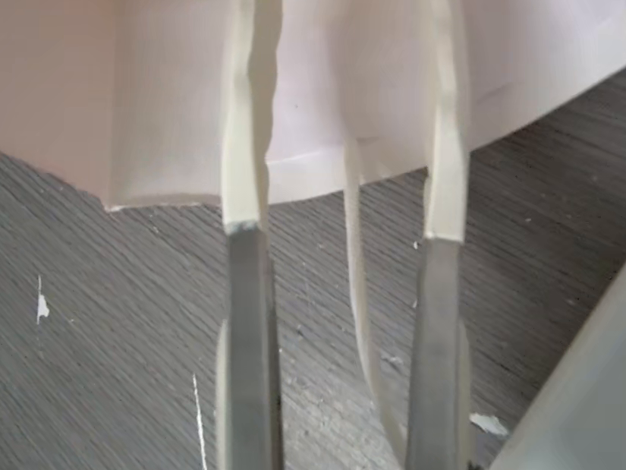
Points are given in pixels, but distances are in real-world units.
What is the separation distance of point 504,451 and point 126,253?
0.168 m

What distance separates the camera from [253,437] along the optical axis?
0.265 feet

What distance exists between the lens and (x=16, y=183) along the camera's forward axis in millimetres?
272

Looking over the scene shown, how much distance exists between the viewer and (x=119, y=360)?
0.736 ft

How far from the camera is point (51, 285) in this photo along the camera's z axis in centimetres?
25.1

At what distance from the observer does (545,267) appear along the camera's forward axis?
14.5 centimetres

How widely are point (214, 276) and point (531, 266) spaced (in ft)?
0.386

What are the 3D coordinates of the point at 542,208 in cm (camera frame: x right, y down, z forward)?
(6.8, -0.7, 14.6)

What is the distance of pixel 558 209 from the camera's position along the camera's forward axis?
0.144 meters

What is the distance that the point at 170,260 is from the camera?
21.6cm

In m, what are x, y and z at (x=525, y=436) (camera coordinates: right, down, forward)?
(0.058, 0.051, 0.137)

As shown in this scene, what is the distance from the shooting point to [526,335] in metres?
0.146

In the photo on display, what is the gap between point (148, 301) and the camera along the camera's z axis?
220mm

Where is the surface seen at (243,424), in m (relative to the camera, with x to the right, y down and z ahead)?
(-0.010, 0.027, 0.082)
